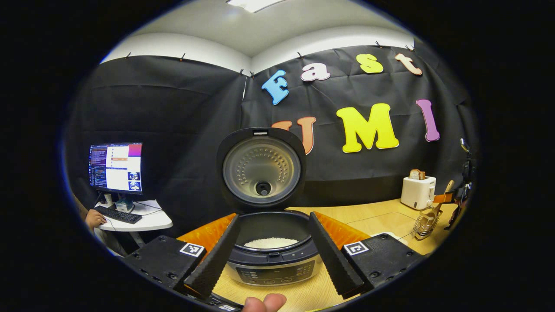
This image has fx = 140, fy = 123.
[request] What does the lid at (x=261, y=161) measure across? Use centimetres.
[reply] About 20.2 centimetres, judging by the image.
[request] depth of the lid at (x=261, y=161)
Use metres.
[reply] That's 0.315 metres.
